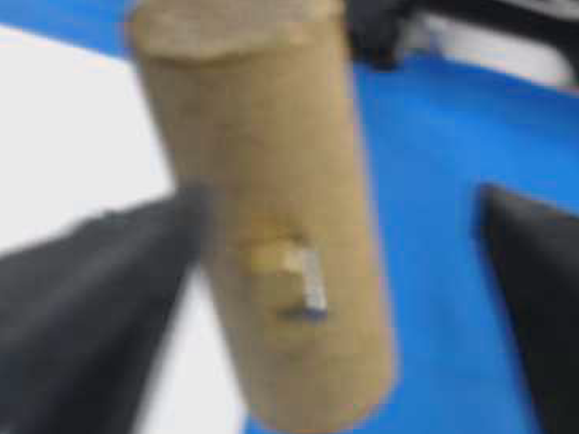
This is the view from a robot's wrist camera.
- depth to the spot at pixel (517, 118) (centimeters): 76.7
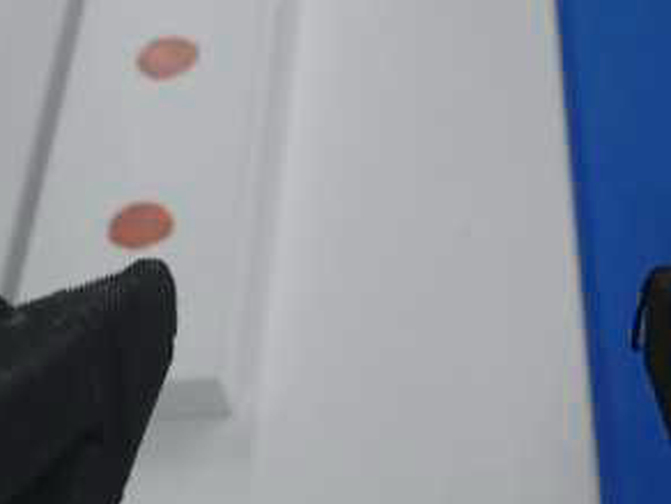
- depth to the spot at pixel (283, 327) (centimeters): 37.2
